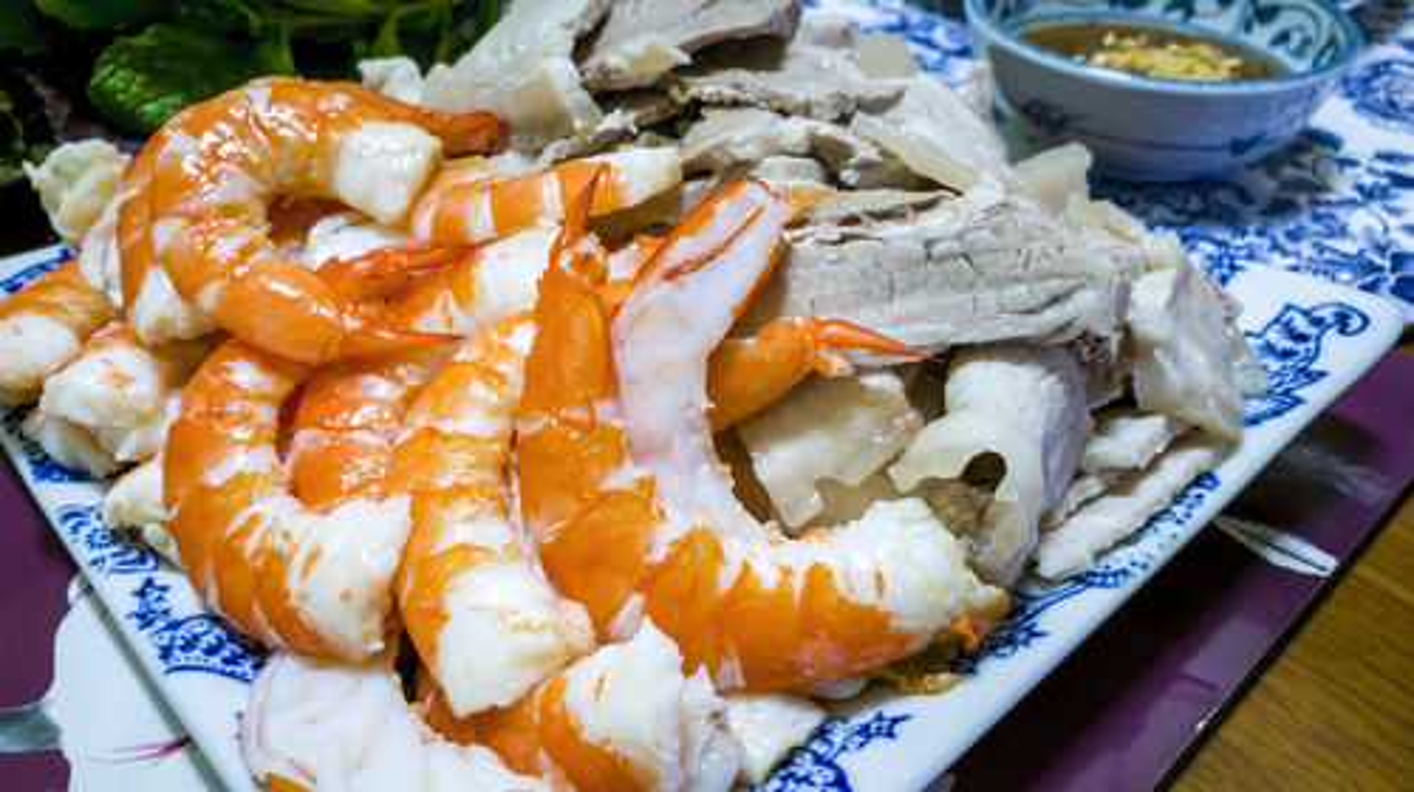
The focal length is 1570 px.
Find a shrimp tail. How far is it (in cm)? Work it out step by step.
Location: (784, 363)
Opposite edges: (708, 388), (926, 354)
Size in the image = √((926 - 708)² + (388 - 354)²) = 221 px
Physical size ≈ 3.7 cm
Distance = focal length × physical size / size in the image = 1570 × 3.7 / 221 = 26.3 cm
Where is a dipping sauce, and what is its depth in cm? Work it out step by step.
Location: (1152, 49)
Opposite edges: (1019, 32), (1285, 69)
Size in the image = √((1285 - 1019)² + (69 - 32)²) = 269 px
Physical size ≈ 8.0 cm
Distance = focal length × physical size / size in the image = 1570 × 8.0 / 269 = 46.7 cm
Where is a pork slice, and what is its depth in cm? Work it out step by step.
Location: (957, 275)
Opposite edges: (773, 275), (1135, 272)
Size in the image = √((1135 - 773)² + (275 - 272)²) = 362 px
Physical size ≈ 6.3 cm
Distance = focal length × physical size / size in the image = 1570 × 6.3 / 362 = 27.3 cm
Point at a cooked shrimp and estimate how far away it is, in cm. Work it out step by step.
Location: (680, 499)
Opposite edges: (550, 272), (849, 674)
Size in the image = √((849 - 550)² + (674 - 272)²) = 501 px
Physical size ≈ 7.7 cm
Distance = focal length × physical size / size in the image = 1570 × 7.7 / 501 = 24.1 cm
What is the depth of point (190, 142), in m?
0.292
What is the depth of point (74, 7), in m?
0.441
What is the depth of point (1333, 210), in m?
0.445
